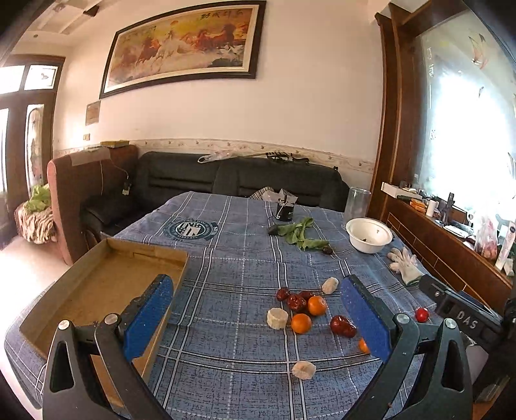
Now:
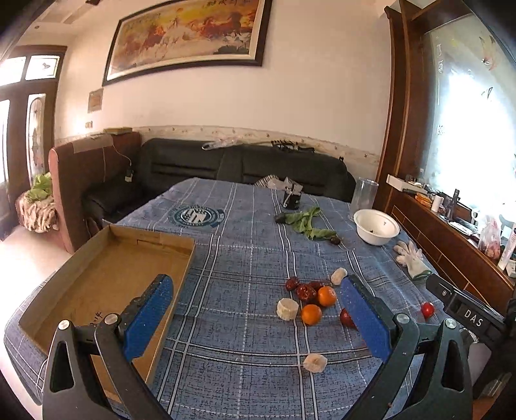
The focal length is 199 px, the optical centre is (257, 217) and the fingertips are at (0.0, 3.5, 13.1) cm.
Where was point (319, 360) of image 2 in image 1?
[307, 367]
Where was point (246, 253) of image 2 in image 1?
[238, 265]
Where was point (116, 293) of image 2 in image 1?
[112, 304]
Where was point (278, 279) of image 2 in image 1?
[269, 289]
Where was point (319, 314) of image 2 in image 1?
[309, 323]
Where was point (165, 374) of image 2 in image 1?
[159, 380]
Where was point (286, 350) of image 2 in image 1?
[276, 358]
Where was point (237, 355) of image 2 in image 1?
[227, 363]
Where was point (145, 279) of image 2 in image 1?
[141, 290]
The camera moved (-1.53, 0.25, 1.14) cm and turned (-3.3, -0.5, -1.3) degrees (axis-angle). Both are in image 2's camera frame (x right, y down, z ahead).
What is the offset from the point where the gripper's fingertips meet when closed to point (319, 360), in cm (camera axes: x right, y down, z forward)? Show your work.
Same point in image 1: (307, 367)
Lens distortion: too large to triangulate
Estimated depth ≈ 18.3 cm
Right of the camera ≈ 7.3 cm
Down from the camera ≈ 16.9 cm
Offset = (right, down, depth) - fingertips = (7.3, 16.9, 18.3) - (0.0, 3.5, 13.1) = (7.3, 13.4, 5.2) cm
Between the fingers? no
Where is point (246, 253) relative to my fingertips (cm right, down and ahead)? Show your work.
Same point in image 1: (238, 265)
Lens distortion: small
Corrected for the turn = (238, 265) rotated by (3.3, 0.5, 1.3) degrees = (239, 253)
Parallax in x = 239 - 246 = -7 px, too small to triangulate
Estimated depth ≈ 39.1 cm
Right of the camera = (x - centre x) * depth / focal length = (246 - 257) * 39.1 / 199 = -2.2 cm
Down from the camera = (y - centre y) * depth / focal length = (253 - 217) * 39.1 / 199 = 7.1 cm
Offset = (right, down, depth) - fingertips = (-2.2, 7.1, 39.1) - (0.0, 3.5, 13.1) = (-2.2, 3.6, 26.0) cm
Between the fingers? no
